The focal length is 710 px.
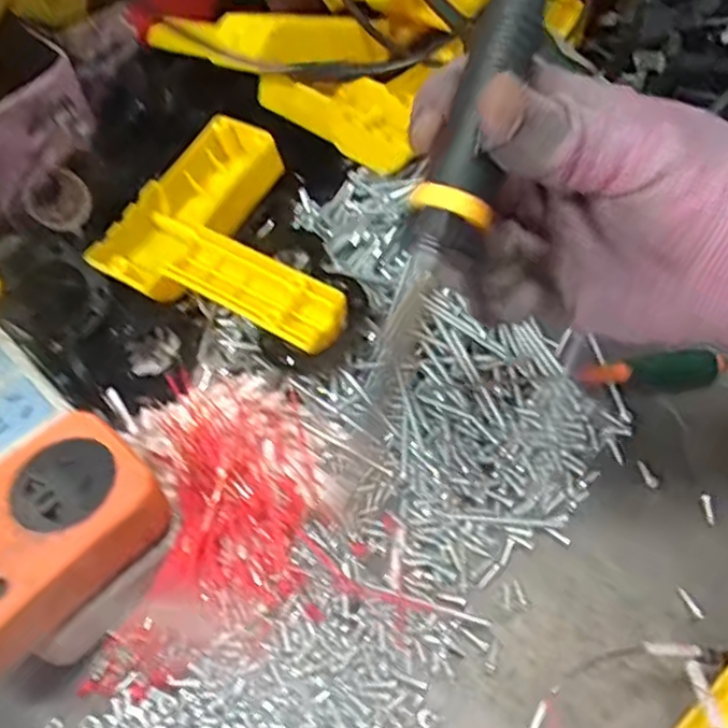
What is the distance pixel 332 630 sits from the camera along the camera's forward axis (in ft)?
1.00

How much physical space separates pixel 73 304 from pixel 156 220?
0.223ft

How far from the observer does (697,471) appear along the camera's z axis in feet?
1.13

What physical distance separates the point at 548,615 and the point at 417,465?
8.8 centimetres

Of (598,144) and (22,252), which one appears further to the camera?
(22,252)

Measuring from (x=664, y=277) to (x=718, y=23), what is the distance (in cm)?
29.5

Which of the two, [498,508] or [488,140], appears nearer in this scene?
[488,140]

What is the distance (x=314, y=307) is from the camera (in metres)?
0.35

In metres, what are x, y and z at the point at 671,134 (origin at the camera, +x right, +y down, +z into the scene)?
(0.093, -0.069, 0.216)

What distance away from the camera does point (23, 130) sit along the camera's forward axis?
44.5 cm

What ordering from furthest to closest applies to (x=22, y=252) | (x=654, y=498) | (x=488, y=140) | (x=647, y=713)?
(x=22, y=252) > (x=654, y=498) > (x=647, y=713) > (x=488, y=140)

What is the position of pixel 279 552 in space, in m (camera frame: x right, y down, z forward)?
(-0.037, 0.083, 0.314)

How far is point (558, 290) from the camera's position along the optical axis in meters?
0.27

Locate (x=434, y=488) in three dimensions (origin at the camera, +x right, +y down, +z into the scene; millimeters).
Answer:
(34, 59, 340)

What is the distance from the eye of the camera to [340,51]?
1.415 ft

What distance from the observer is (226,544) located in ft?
1.02

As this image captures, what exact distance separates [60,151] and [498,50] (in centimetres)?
35.1

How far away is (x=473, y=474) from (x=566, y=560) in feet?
0.18

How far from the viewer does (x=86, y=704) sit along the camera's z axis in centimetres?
30.1

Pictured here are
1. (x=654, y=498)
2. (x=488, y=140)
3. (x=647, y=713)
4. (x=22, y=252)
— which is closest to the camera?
(x=488, y=140)

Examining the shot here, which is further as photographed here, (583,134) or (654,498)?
(654,498)

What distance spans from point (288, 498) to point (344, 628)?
6.2cm

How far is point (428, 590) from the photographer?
0.32m
